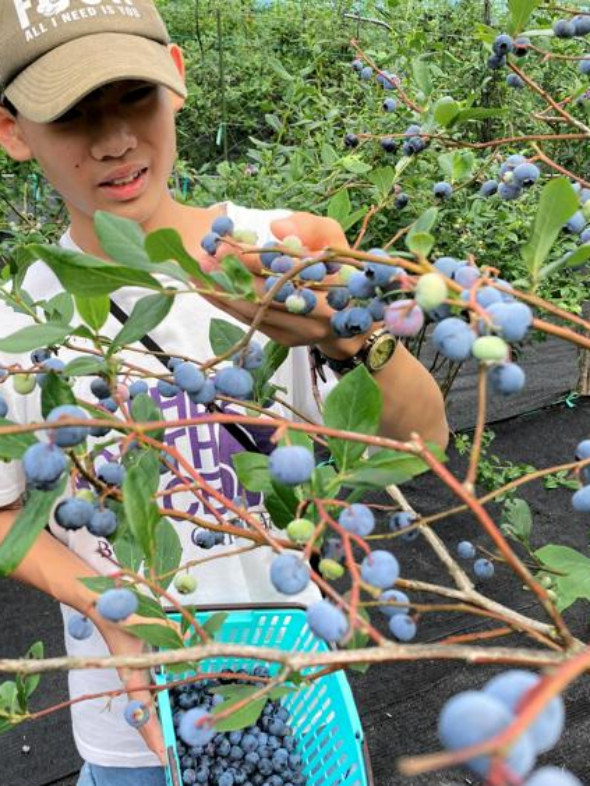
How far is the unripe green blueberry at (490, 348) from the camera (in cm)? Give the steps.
Edge pixels: (472, 350), (508, 350)
Actual span ≈ 2.0 cm
Span in pixels = 508 - 472 = 36 px
Focal length ≈ 780 px
Distance = focal length × actual span / span in pixels = 780 × 2.0 / 36 = 43.3 cm
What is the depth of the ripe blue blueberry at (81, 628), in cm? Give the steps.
Edge pixels: (79, 613), (79, 640)
Actual span ≈ 3.0 cm
Span in pixels = 640 - 613 = 27 px
Distance = focal length × actual span / span in pixels = 780 × 3.0 / 27 = 86.7 cm
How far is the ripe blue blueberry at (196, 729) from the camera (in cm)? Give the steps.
Edge pixels: (198, 707), (198, 747)
Actual span ≈ 2.4 cm
Span in pixels = 747 - 707 = 40 px
Distance = focal length × actual span / span in pixels = 780 × 2.4 / 40 = 46.8 cm
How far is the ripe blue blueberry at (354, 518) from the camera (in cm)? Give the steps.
Edge pixels: (338, 520), (375, 520)
Actual span ≈ 2.4 cm
Span in pixels = 375 - 338 = 37 px
Distance = focal length × actual span / span in pixels = 780 × 2.4 / 37 = 50.6 cm
